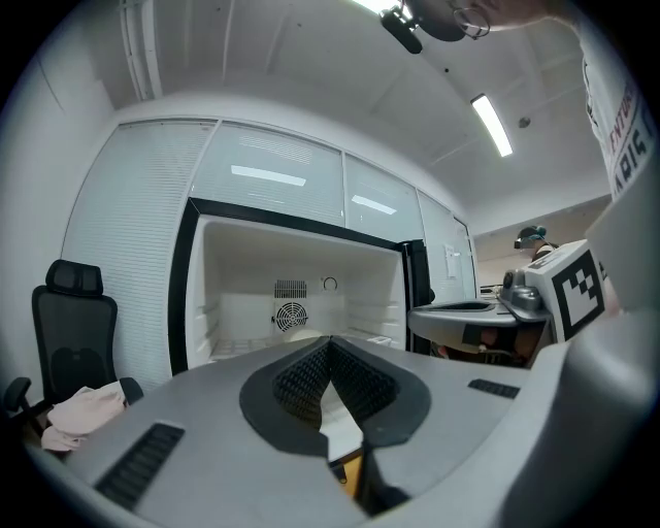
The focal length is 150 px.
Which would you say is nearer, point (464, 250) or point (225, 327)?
point (225, 327)

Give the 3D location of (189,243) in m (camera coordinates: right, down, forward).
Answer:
(-0.155, -0.020, 0.138)

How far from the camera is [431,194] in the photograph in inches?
76.72

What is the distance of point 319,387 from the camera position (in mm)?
87

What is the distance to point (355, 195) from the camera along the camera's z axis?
4.011 ft

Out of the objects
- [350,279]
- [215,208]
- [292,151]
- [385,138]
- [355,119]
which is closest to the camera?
[215,208]

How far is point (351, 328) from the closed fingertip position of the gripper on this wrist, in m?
0.358

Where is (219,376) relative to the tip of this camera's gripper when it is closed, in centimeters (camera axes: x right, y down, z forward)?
(-5.7, -0.1, -5.8)

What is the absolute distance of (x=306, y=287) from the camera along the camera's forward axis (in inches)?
16.49

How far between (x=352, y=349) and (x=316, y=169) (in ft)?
4.220

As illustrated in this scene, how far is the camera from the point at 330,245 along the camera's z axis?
25.4 cm

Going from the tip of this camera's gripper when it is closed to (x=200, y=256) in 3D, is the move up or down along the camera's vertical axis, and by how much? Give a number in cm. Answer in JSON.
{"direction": "up", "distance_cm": 6.0}

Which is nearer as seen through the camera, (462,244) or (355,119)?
(355,119)

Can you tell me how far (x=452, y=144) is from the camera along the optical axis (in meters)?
1.729

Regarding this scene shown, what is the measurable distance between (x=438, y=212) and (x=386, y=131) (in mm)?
1413

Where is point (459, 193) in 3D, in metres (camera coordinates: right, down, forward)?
(2.882, -1.514, 2.675)

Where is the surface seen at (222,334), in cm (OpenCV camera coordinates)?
(-23.5, 16.1, 28.6)

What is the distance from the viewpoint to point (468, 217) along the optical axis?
2.780 metres

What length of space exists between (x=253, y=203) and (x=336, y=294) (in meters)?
0.766

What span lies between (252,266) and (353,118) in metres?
2.171

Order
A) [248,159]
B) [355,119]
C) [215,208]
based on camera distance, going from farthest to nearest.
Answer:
[355,119] > [248,159] > [215,208]

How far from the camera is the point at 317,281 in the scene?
0.438 metres

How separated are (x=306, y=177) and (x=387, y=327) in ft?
3.605

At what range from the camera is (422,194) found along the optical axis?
1.800m

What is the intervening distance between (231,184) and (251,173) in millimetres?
149

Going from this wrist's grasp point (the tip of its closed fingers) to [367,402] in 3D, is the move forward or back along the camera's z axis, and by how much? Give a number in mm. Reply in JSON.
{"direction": "back", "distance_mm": 44}

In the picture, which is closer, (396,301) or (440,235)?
(396,301)
